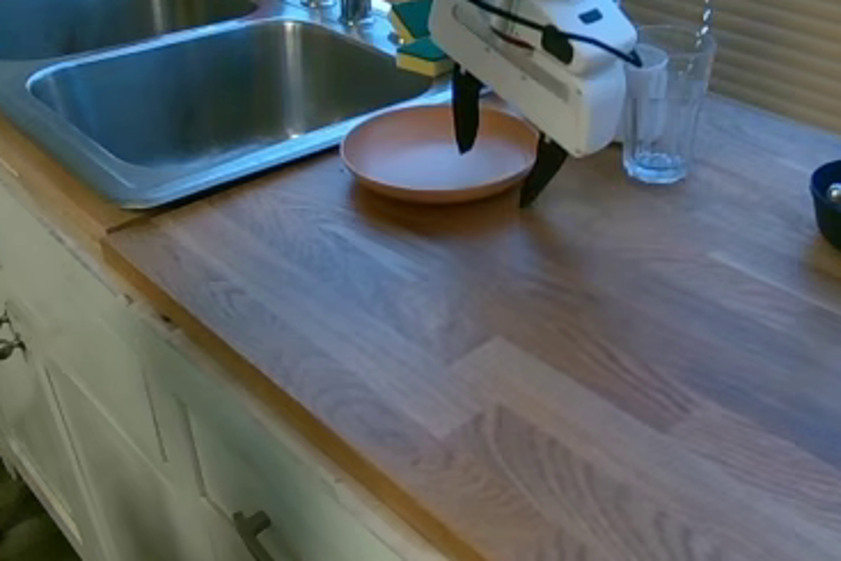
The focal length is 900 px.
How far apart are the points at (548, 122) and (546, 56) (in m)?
0.062
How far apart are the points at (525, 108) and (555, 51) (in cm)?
8.2
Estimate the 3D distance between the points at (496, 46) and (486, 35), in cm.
1.4
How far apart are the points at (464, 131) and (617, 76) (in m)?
0.190
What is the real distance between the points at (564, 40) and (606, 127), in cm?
8.1
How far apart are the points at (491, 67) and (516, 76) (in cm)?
3.0
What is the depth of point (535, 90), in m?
0.718
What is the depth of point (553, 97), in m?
0.705
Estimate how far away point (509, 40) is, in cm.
69.7
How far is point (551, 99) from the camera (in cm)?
70.8
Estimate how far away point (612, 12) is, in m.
0.677
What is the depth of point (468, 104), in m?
0.803
